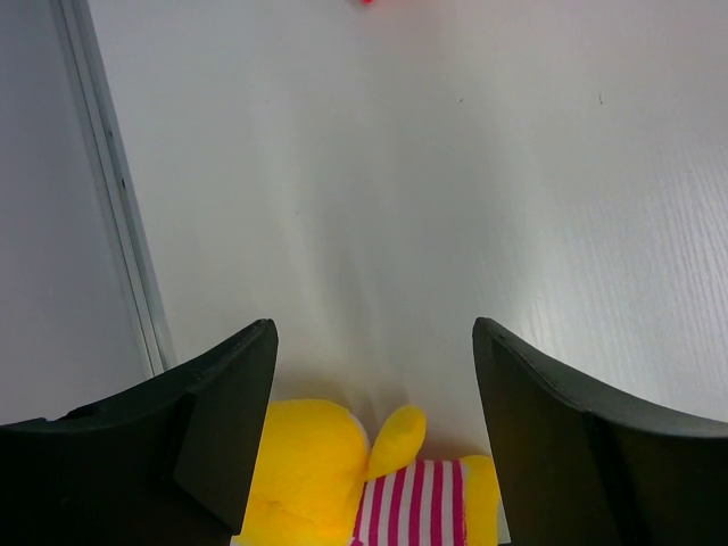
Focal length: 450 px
> What's the distance from my viewpoint to the yellow striped-shirt toy located at (330, 478)? Measure in cm.
25.7
> Quick one: depth of point (52, 394)? Measure in cm.
34.3
> Is the camera closer to point (56, 213) than to point (528, 29)? Answer yes or no.
No.
